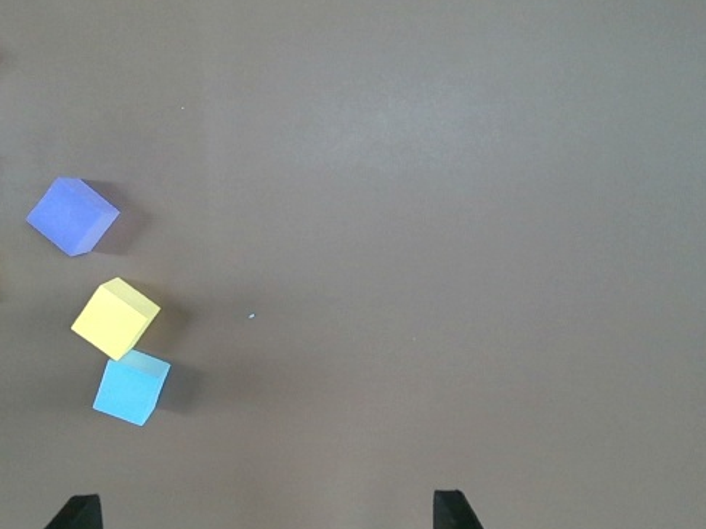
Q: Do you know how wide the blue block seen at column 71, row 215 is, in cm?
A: about 7.1 centimeters
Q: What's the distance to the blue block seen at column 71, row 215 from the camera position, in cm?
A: about 59.1 centimeters
